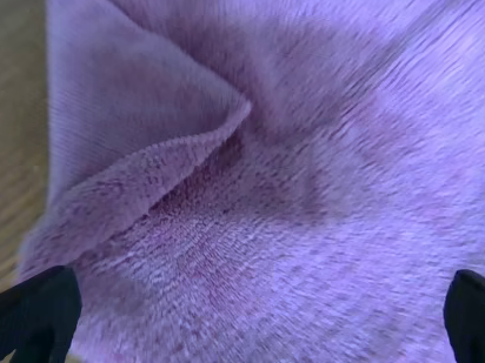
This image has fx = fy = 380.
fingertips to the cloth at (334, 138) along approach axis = 9.2 cm
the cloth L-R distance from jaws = right 3.6 cm
